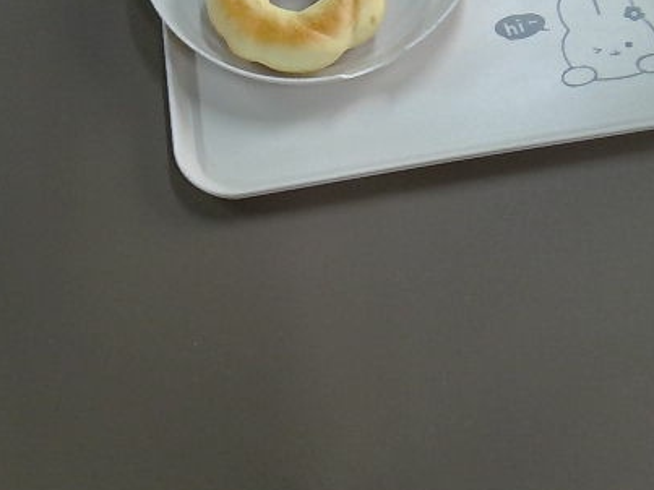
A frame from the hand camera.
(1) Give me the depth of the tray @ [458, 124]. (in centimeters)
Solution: 41.3 cm
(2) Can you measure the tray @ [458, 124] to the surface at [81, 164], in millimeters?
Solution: 212 mm
